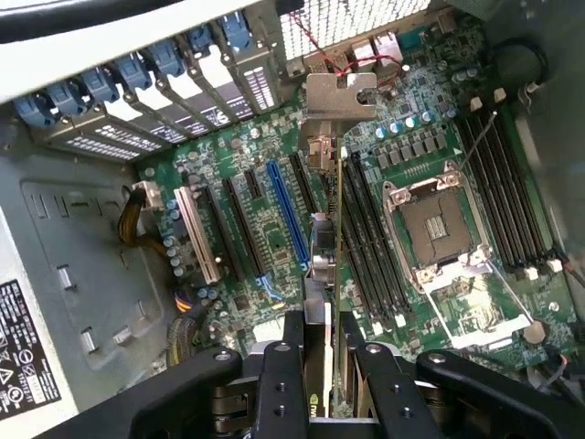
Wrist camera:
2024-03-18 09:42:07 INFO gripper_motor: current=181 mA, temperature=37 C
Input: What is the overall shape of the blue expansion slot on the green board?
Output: Long, narrow and straight
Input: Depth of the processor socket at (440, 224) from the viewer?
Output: ~30.9 centimetres
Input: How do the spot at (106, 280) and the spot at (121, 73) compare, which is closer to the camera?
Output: the spot at (121, 73)
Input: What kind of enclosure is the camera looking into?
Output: An open desktop computer case
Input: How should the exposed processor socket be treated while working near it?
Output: Avoid touching its contacts, and keep tools and debris away from it.
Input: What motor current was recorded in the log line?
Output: The recorded motor current was 181 mA.
